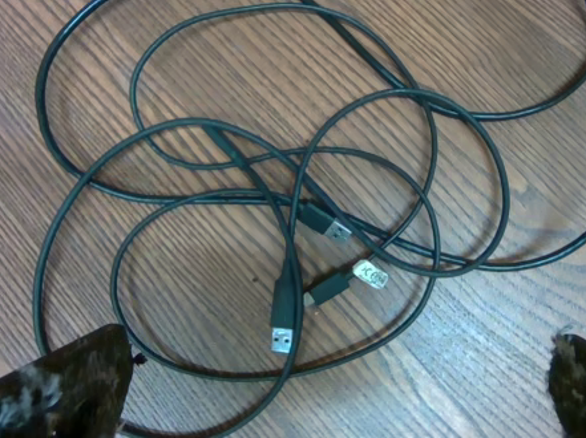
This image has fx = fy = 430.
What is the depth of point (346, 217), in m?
0.243
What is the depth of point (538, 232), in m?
0.259
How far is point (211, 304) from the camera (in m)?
0.240
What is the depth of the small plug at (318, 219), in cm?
23.8
